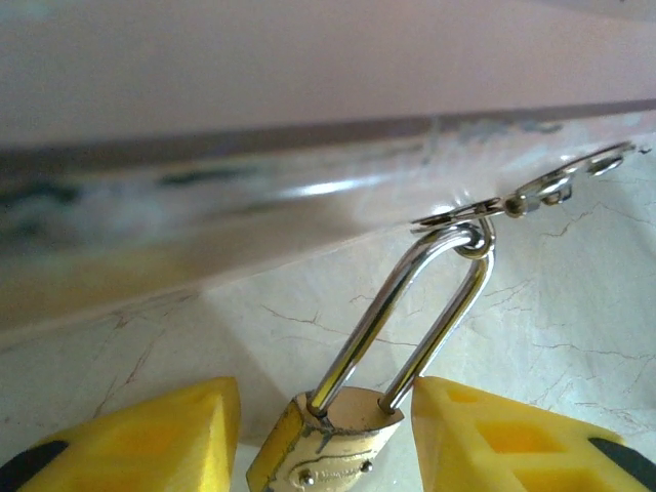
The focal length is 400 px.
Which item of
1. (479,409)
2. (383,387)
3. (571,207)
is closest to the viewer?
(479,409)

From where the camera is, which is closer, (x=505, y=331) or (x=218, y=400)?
(x=218, y=400)

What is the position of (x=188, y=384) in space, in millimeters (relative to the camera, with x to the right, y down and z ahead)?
(-32, 32, 95)

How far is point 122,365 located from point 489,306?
12.7cm

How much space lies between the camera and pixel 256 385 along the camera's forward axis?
0.336ft

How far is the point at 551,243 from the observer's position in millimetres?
188

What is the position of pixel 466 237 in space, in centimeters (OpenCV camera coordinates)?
(2.7, -0.2, 7.6)

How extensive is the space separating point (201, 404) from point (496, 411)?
0.055 meters

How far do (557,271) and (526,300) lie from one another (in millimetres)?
31

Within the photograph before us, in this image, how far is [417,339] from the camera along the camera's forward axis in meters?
0.133

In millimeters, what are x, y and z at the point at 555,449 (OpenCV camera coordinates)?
(36, 32, 62)

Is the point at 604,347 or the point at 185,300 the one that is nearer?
the point at 185,300

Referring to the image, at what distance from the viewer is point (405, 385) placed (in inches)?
3.75

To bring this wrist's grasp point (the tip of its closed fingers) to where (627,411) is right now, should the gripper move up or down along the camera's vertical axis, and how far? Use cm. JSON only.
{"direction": "down", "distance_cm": 4.1}

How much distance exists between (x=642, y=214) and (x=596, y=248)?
72 millimetres

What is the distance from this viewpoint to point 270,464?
0.089 metres

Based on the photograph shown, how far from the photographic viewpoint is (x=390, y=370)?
0.124 metres

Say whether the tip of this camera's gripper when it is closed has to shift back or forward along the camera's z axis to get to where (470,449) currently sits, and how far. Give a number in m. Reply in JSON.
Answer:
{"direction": "back", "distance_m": 0.032}

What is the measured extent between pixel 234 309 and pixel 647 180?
11.54 inches

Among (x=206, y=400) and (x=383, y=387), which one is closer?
(x=206, y=400)

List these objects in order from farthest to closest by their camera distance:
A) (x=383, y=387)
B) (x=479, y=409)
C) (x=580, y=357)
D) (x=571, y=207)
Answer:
(x=571, y=207), (x=580, y=357), (x=383, y=387), (x=479, y=409)

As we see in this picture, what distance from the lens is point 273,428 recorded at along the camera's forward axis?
95 millimetres

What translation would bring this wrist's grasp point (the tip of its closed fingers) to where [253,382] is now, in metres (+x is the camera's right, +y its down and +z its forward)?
(-0.018, -0.001, 0.010)

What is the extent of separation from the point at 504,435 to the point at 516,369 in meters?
0.094

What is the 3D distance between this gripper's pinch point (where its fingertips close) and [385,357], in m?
0.037

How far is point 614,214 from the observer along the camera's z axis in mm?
229

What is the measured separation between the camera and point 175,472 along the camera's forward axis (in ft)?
0.186
